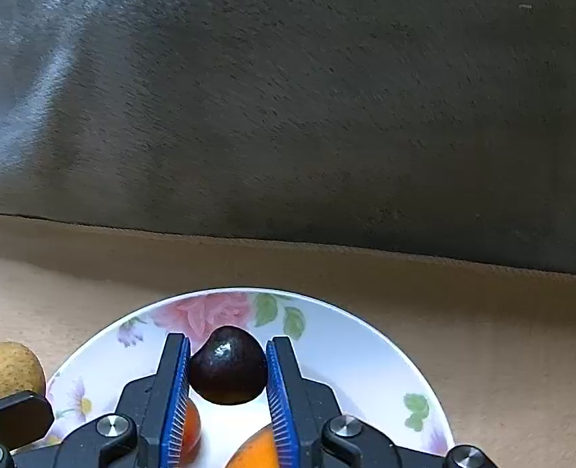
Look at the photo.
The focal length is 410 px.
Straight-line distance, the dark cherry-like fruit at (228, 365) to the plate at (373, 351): 7.2 centimetres.
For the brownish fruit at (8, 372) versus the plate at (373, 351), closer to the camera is the brownish fruit.
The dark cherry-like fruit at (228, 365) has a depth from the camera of 11.1 centimetres.
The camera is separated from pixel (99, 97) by 16.2 centimetres.
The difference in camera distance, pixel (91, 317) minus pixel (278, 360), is 10.4 centimetres.
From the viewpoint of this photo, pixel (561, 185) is 15.3 centimetres away.
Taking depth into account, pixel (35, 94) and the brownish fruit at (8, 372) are 14.1 centimetres apart.
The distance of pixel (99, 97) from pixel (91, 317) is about 12.4 centimetres.
